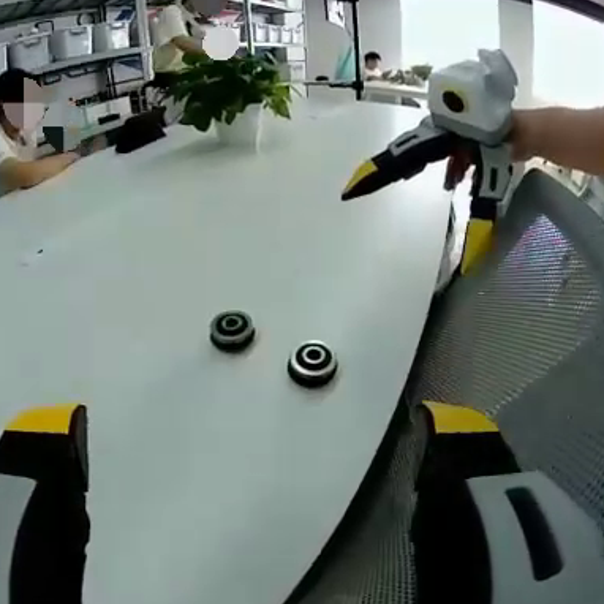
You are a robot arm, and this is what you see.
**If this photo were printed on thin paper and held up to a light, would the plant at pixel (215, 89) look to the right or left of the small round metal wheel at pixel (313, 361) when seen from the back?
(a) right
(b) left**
a

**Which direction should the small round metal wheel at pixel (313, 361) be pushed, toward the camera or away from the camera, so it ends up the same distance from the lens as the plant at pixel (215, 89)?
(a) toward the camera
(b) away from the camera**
b

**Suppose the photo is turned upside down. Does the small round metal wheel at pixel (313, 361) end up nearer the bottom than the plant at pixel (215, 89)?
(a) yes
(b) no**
b

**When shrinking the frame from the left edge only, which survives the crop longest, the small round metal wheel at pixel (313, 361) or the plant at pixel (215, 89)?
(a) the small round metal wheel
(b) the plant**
a

